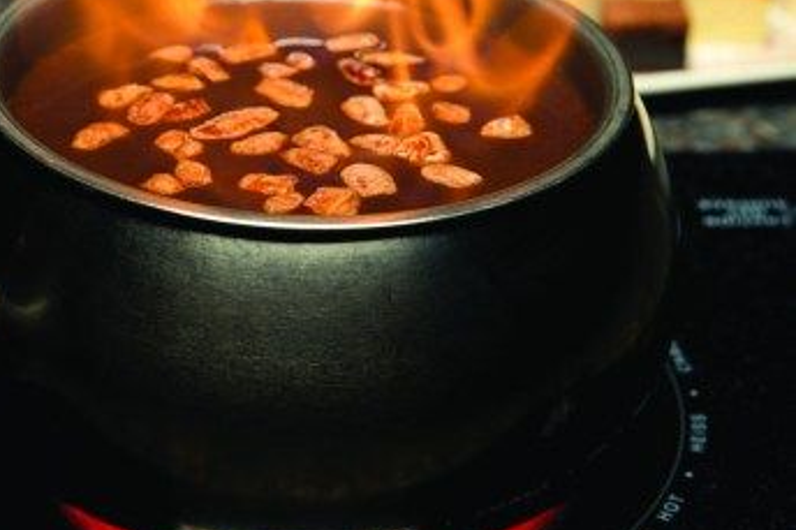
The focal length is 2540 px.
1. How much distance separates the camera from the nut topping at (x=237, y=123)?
about 705 millimeters
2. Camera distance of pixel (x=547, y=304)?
about 637 millimeters
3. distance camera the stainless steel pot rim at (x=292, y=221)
about 621 millimeters
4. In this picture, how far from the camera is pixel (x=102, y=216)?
about 631 millimeters
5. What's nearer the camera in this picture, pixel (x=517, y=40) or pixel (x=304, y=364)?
pixel (x=304, y=364)
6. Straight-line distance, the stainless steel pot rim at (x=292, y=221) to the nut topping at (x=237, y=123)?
about 89 millimeters
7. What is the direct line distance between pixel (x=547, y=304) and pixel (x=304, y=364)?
about 64 millimeters
